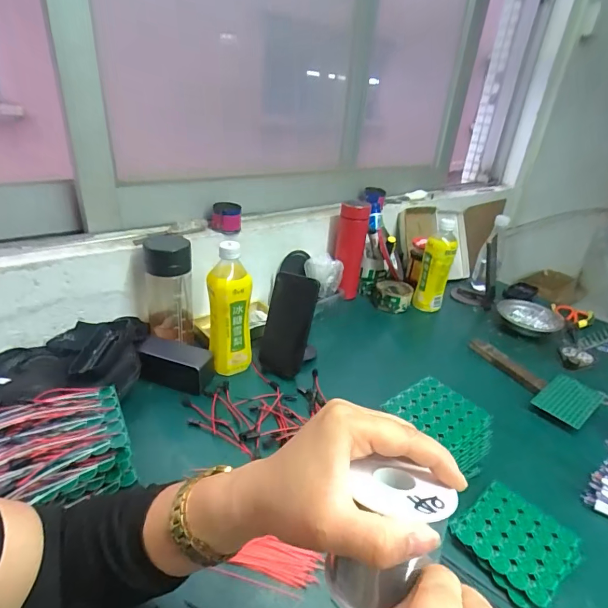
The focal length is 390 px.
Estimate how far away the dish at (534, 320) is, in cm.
89.3
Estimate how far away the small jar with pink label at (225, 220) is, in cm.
73.1
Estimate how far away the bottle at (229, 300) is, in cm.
61.8
